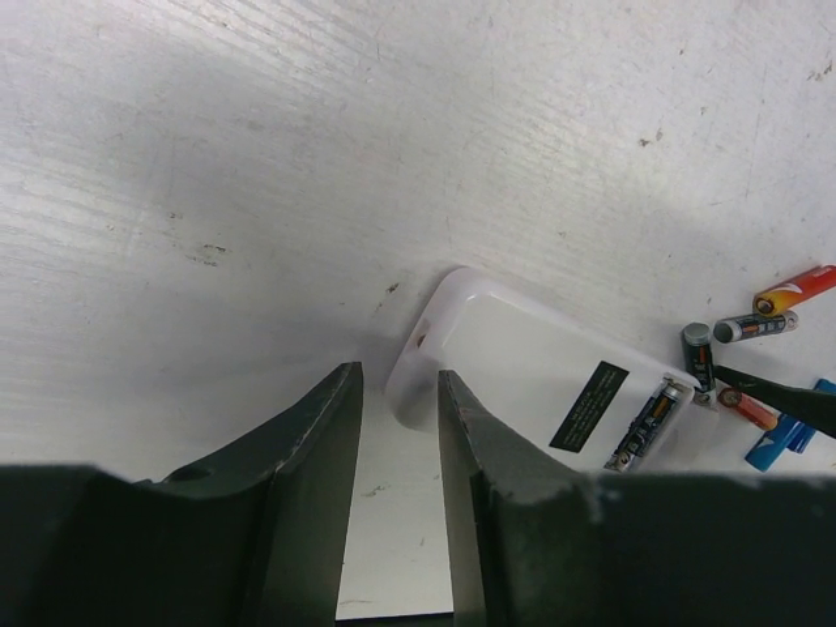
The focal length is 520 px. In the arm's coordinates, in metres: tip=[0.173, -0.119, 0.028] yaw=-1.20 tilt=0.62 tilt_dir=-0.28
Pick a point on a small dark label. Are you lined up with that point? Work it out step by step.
Small dark label: at (608, 378)
Spot straight below the gripper: (378, 353)
Offset right in the image ~ 0.080 m
Offset up in the image ~ -0.016 m
Image right, in the arm's axes = (cos(yaw), sin(yaw)) = (cos(-1.20), sin(-1.20)) = (0.362, -0.932)
Image up, in the arm's axes = (-sin(yaw), cos(yaw)) = (0.932, 0.362)
Move = offset right * image right + offset up * image up = 0.080 * (0.362, -0.932) + (-0.016) * (0.932, 0.362) = (0.014, -0.080) m
Target = tip + move = (0.173, -0.119) + (0.014, -0.080) = (0.187, -0.199) m
Length of the move = sqrt(0.014**2 + (-0.080)**2) = 0.081 m
Lined up (within 0.02 m)? 0.081 >= 0.02, so no
